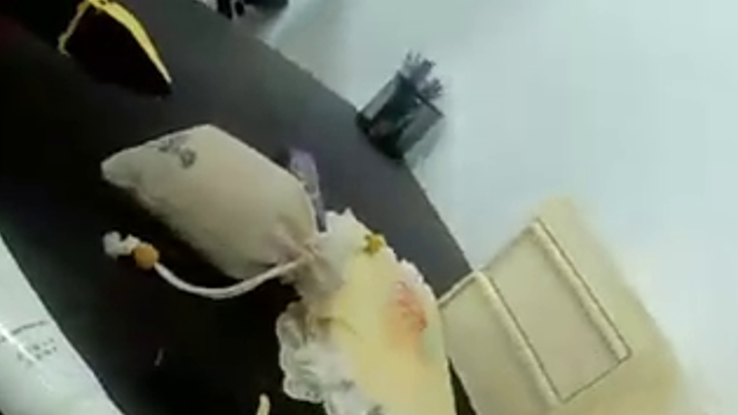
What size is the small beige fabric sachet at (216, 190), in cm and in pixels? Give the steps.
Actual size ≈ 8.9 cm
Edge pixels: (154, 141), (299, 256)
Apparent size = √((299 - 154)² + (256 - 141)²) = 185 px
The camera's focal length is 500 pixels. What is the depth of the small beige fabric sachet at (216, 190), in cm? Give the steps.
Distance = focal length · actual size / apparent size = 500 · 8.9 / 185 = 24.1 cm
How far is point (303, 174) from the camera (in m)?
0.340
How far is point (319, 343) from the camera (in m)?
0.246
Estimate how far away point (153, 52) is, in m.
0.186
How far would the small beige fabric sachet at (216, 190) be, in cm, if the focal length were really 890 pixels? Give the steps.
Distance = focal length · actual size / apparent size = 890 · 8.9 / 185 = 42.8 cm
